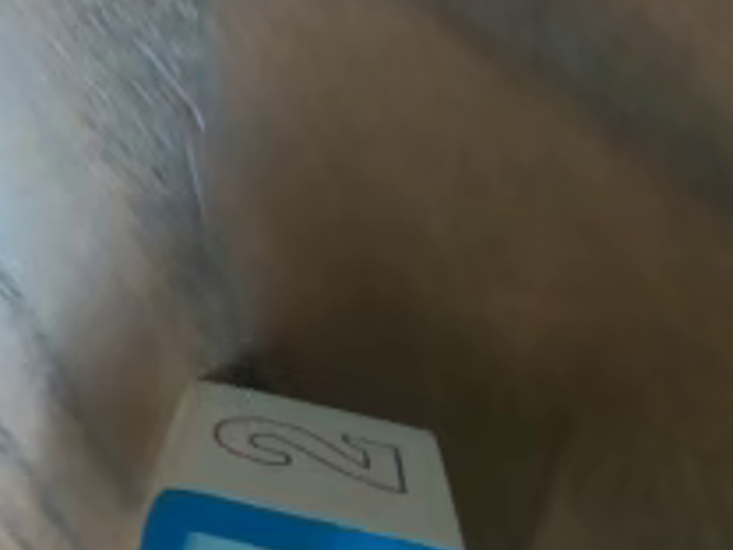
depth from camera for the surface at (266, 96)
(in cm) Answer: 12.4 cm, roughly.
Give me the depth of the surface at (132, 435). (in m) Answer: I'd estimate 0.132 m.
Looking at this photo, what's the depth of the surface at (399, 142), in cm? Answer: I'd estimate 12.5 cm.
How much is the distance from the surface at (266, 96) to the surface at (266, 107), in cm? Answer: About 0.1 cm.
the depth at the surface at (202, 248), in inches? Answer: Maybe 5.0 in.
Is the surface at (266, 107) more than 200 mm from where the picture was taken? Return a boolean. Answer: False
